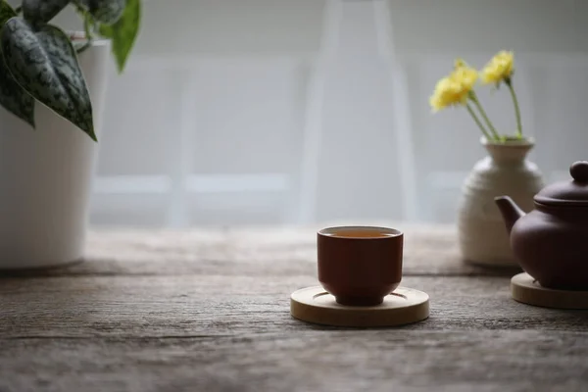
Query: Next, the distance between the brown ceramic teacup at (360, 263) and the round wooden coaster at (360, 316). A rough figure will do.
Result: ~0.04 meters
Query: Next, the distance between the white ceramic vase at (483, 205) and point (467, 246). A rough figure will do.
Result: ~0.04 meters
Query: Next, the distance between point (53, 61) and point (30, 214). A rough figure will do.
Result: ~0.17 meters
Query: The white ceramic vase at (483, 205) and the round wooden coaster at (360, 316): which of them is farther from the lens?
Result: the white ceramic vase
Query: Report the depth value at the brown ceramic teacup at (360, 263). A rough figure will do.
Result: ~0.91 meters
